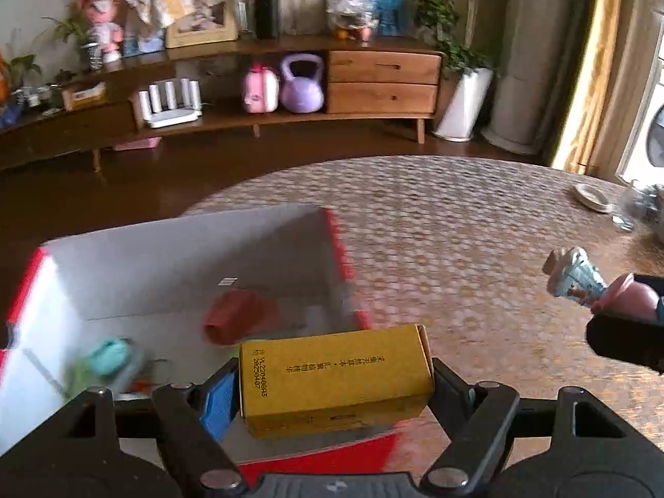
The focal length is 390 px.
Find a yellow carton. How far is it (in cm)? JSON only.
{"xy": [334, 378], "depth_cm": 13.5}
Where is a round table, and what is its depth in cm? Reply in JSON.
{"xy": [469, 238], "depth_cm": 48.8}
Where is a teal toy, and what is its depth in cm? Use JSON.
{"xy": [106, 357], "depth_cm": 28.8}
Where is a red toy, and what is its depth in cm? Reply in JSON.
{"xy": [241, 316], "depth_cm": 34.4}
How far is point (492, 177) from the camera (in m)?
0.62
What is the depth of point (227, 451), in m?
0.28
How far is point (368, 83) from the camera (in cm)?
152.8
